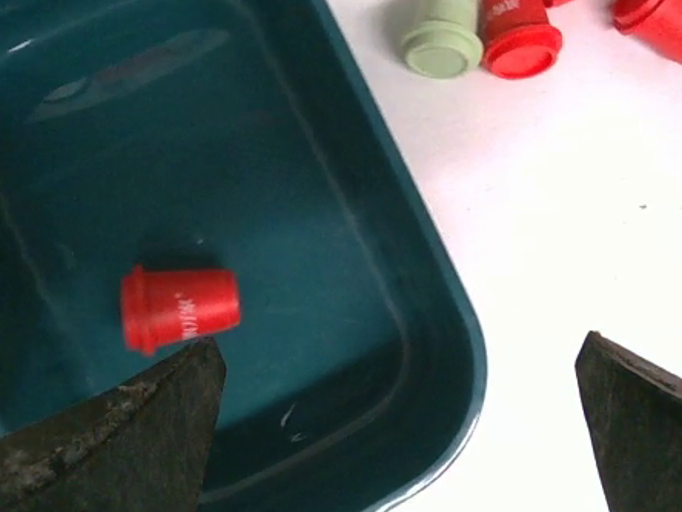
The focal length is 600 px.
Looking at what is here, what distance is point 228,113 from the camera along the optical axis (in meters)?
0.271

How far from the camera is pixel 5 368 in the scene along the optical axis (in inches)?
8.44

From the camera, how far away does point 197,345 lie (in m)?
0.134

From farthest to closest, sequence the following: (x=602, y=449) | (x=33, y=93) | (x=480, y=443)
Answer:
(x=480, y=443) → (x=33, y=93) → (x=602, y=449)

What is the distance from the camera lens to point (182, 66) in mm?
269

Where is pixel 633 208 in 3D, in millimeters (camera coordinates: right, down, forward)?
(148, -24, 297)

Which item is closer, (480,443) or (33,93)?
(33,93)

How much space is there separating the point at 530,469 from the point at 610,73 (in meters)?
0.201

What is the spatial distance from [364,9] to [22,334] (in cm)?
20.4

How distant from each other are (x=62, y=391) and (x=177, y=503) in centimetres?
14.7

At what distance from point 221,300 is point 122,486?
0.154 m

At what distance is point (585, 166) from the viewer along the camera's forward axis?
0.967 feet

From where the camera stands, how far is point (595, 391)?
0.424 feet

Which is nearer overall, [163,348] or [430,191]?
[163,348]

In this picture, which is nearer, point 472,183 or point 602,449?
point 602,449

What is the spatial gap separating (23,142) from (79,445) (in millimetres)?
215

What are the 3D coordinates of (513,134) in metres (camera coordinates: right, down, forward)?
(0.084, -0.059, 0.291)

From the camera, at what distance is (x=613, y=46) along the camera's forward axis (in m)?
0.298

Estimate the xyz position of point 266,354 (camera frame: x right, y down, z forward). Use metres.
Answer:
(-0.033, 0.044, 0.270)

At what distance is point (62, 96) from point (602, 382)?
0.796ft

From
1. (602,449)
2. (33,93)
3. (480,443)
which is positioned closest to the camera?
(602,449)

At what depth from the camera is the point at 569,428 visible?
28.9 centimetres

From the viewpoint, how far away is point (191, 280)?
0.805 feet
